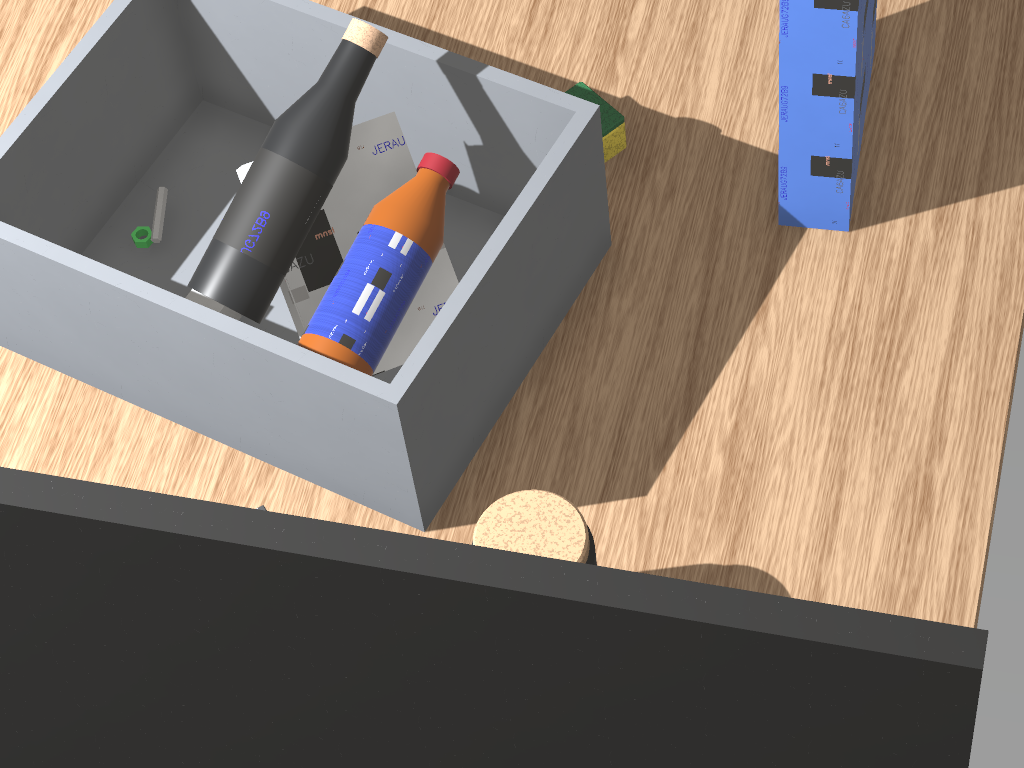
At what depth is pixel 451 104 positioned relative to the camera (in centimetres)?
193.3

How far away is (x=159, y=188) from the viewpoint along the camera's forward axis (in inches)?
80.55

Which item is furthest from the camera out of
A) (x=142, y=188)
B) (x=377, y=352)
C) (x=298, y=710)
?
(x=142, y=188)

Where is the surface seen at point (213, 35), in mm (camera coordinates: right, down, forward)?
(-244, -285, 2031)

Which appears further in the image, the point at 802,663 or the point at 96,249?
the point at 96,249

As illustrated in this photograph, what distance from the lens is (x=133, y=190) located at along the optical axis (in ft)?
6.79

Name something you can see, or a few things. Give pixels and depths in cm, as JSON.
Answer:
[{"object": "nut", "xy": [140, 233], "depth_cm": 203.7}]

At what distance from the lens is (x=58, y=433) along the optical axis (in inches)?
76.30

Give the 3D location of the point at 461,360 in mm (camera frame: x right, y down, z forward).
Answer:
(-36, -17, 1797)

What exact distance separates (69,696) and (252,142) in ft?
2.68

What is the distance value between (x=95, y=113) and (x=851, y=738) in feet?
3.31

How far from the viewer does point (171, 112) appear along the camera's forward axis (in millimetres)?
2080

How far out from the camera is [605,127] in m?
2.02

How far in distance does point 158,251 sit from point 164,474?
0.22m

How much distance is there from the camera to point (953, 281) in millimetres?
1948

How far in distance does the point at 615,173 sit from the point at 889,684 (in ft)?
3.17

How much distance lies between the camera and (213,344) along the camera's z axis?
1792 millimetres

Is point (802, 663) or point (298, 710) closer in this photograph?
point (802, 663)
